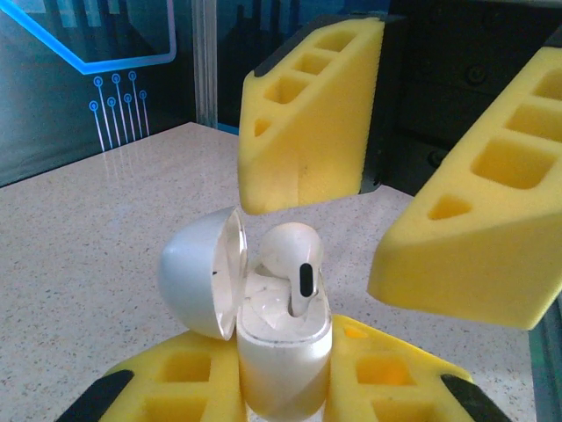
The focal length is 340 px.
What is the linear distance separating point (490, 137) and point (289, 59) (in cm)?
5.8

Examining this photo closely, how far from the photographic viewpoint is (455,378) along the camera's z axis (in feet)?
0.201

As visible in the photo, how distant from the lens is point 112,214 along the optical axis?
47.6 cm

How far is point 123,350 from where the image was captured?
0.991 feet

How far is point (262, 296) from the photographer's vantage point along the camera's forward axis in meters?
0.075

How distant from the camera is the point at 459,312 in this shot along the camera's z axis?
0.204 feet

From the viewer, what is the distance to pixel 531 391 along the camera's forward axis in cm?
29.9

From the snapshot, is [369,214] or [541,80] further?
[369,214]

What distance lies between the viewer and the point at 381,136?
0.122 meters

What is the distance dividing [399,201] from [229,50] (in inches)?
19.56

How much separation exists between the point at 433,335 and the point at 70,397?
12.93 inches

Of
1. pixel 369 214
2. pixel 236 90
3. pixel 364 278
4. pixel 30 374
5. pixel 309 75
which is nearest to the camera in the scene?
pixel 309 75

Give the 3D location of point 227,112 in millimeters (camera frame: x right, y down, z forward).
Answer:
(-129, -239, 832)

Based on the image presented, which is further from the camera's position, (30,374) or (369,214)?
(369,214)

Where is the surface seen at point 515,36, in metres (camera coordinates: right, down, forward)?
(0.063, -0.047, 0.091)

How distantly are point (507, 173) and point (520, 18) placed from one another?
2.21 inches

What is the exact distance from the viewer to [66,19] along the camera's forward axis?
20.53 inches

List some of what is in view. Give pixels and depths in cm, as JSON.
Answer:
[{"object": "white earbud", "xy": [294, 260], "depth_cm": 7.9}, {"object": "white charging case", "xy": [285, 352], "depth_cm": 6.3}]
